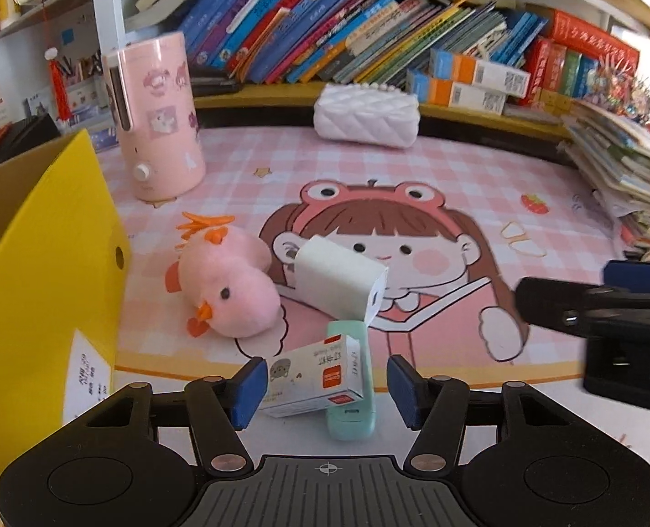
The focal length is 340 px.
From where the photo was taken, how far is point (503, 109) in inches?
16.99

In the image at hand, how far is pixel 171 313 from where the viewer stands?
0.218m

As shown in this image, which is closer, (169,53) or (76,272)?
(76,272)

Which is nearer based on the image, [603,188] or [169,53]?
[169,53]

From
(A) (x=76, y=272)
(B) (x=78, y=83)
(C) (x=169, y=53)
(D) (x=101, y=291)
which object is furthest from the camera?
(B) (x=78, y=83)

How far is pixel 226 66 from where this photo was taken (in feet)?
1.520

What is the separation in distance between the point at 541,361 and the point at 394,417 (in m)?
0.114

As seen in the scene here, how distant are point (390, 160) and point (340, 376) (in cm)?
29.7

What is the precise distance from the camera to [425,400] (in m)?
0.091

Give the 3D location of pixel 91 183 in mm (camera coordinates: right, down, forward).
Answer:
(-161, -57, 189)

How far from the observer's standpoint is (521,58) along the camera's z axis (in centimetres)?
40.5

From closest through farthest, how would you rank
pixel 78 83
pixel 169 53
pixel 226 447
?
pixel 226 447, pixel 169 53, pixel 78 83

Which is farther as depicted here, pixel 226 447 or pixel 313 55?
pixel 313 55

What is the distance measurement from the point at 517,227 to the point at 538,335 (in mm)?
130

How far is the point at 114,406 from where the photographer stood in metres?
0.075

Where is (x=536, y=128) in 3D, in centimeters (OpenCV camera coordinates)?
(32.4, -21.4, 42.2)

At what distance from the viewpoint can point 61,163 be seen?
15.0 centimetres

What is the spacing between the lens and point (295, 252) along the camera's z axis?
0.264 metres

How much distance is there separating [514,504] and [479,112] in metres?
0.513

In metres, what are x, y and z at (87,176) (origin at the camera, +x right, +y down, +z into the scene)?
(-0.160, -0.061, 0.184)

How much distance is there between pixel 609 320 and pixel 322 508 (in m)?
0.078

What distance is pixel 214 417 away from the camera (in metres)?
0.073
